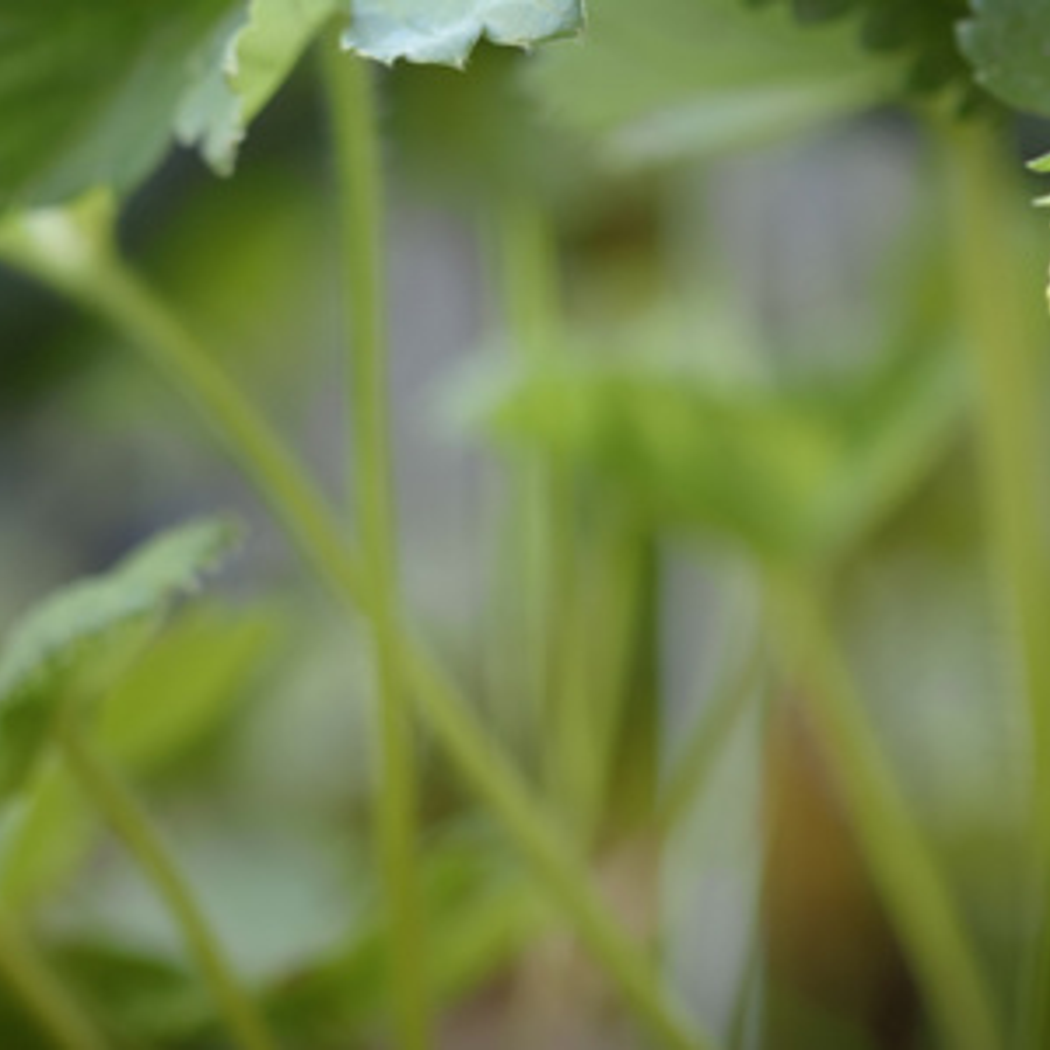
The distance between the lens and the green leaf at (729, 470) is 36.6 cm.
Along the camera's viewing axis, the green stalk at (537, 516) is 40.2 cm out.
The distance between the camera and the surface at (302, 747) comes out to 50.1 cm.
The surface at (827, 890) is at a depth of 43.8 cm.
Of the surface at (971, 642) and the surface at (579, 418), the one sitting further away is the surface at (971, 642).
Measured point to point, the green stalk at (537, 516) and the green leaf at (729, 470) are 4.2 cm apart.
